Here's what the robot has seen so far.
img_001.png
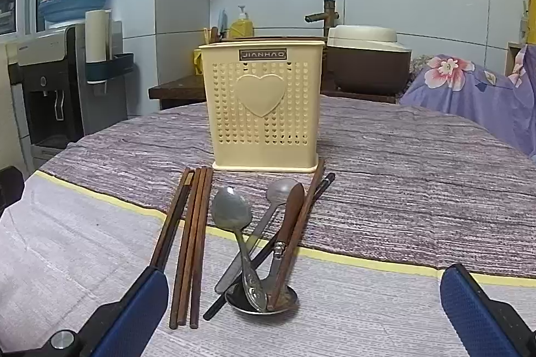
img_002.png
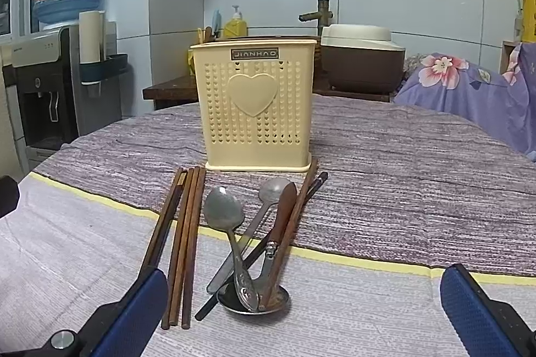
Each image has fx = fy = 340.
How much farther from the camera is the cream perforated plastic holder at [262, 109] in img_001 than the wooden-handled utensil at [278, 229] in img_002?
102 mm.
